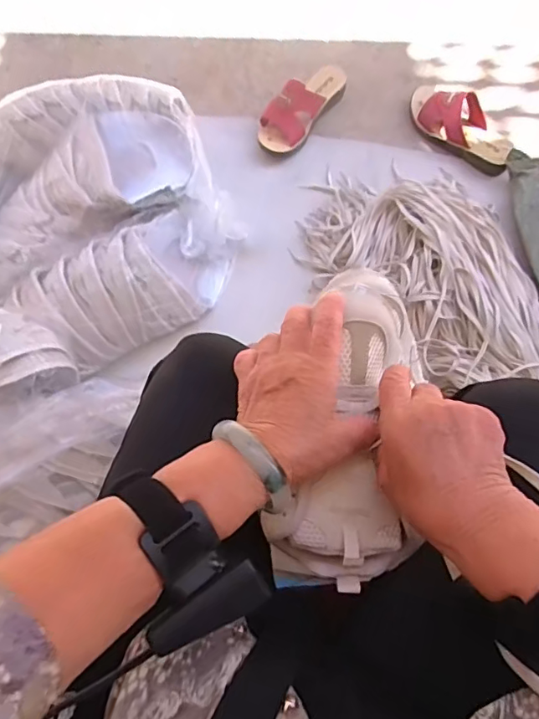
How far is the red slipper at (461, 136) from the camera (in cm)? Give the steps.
Opposite edges: (413, 93), (511, 151)
True size parallel to the image plane ≈ 21.5 cm
Apparent size = sqrt((511 - 413)^2 + (151 - 93)^2) = 114 px
Focal length ≈ 530 px
Distance from the camera = focal length * true size / apparent size = 530 * 21.5 / 114 = 100.0 cm
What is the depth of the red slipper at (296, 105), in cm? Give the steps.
Opposite edges: (332, 65), (264, 149)
True size parallel to the image plane ≈ 20.6 cm
Apparent size = sqrt((332 - 264)^2 + (149 - 65)^2) = 108 px
Distance from the camera = focal length * true size / apparent size = 530 * 20.6 / 108 = 101.1 cm
